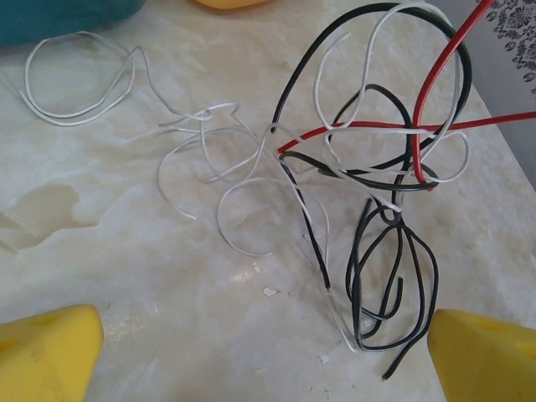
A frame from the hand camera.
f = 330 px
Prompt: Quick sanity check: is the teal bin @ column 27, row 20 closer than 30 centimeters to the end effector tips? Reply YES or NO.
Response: YES

